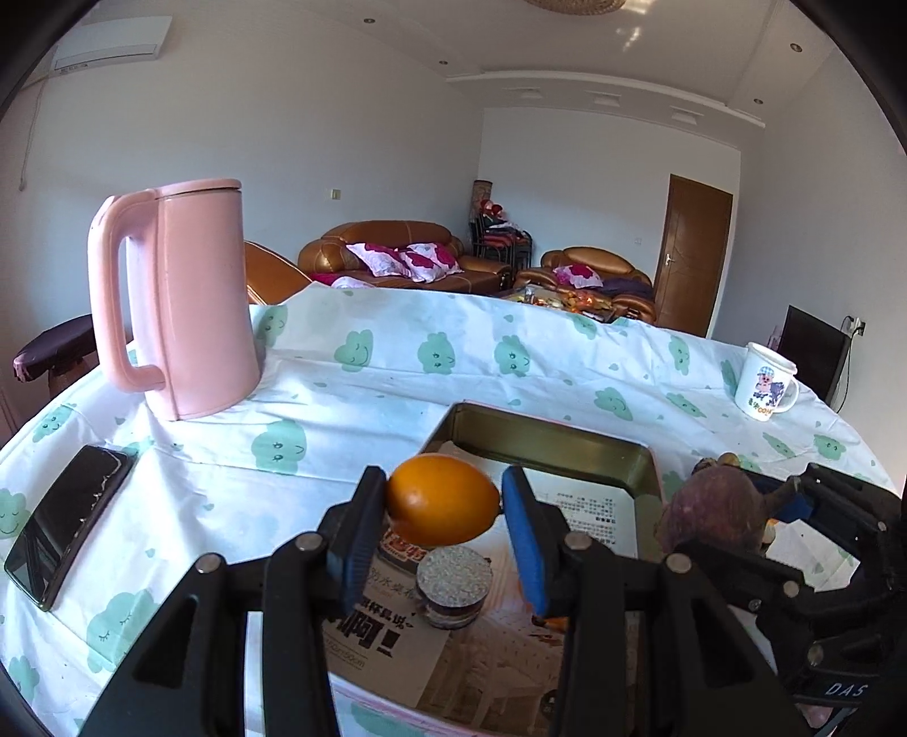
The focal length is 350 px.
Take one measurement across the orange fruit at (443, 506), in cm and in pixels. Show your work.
Physical size ≈ 3.1 cm
Endpoints: (443, 454), (443, 545)
Apparent size = 545 − 454 = 91 px
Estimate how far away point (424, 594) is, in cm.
13.0
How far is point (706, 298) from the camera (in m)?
3.359
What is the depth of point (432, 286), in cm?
263.7
